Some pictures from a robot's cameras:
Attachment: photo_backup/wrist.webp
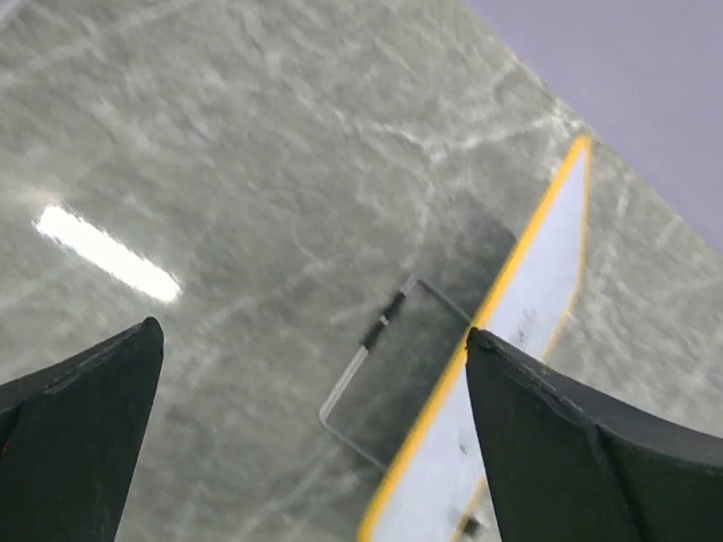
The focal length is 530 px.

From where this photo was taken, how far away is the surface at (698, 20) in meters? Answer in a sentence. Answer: The range from the camera to the surface at (698, 20) is 0.443 m.
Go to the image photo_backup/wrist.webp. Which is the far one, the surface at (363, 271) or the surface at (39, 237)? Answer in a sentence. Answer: Of the surface at (363, 271) and the surface at (39, 237), the one with the larger depth is the surface at (363, 271).
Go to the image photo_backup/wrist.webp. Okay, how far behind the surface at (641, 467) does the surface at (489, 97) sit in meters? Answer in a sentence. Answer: The depth offset of the surface at (489, 97) relative to the surface at (641, 467) is 0.458 m.
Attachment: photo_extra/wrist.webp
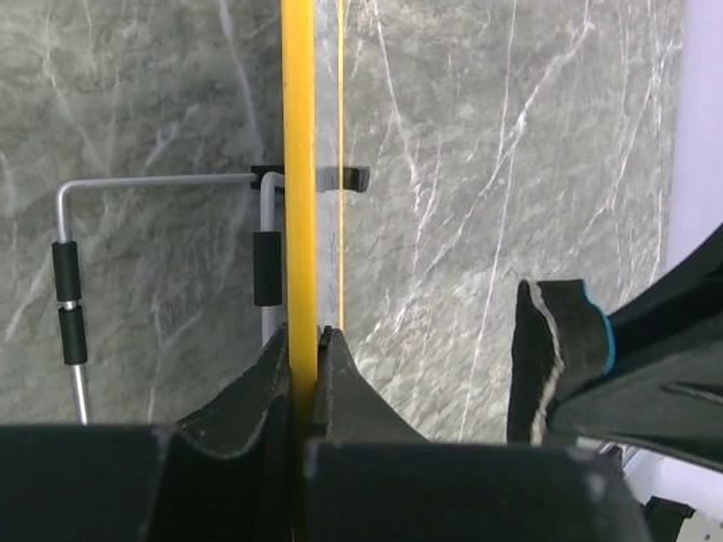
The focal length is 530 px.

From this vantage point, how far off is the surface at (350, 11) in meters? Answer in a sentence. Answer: Seen from the camera, the surface at (350, 11) lies at a depth of 0.316 m.
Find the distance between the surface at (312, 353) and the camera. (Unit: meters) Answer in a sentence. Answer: The scene depth at the surface at (312, 353) is 0.109 m.
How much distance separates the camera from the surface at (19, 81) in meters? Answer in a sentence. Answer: The estimated depth of the surface at (19, 81) from the camera is 0.208 m.
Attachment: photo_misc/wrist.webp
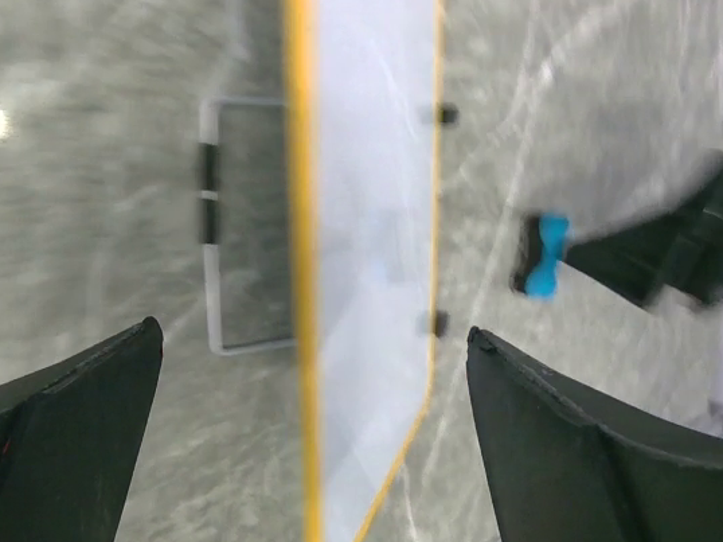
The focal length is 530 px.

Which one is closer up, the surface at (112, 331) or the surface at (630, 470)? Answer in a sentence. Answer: Of the surface at (112, 331) and the surface at (630, 470), the lower depth value goes to the surface at (630, 470).
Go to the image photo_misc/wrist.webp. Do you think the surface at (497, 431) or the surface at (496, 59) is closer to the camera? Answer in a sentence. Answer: Between the surface at (497, 431) and the surface at (496, 59), the one more in the foreground is the surface at (497, 431).
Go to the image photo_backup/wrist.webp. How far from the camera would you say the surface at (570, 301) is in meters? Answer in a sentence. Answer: The surface at (570, 301) has a depth from the camera of 0.513 m.
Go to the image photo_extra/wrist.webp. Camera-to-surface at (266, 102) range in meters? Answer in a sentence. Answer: The distance from the camera to the surface at (266, 102) is 0.287 m.
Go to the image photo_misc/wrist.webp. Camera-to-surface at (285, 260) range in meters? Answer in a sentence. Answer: The camera sees the surface at (285, 260) at a depth of 0.336 m.
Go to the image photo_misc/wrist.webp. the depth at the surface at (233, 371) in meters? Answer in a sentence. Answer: The distance from the camera to the surface at (233, 371) is 0.329 m.
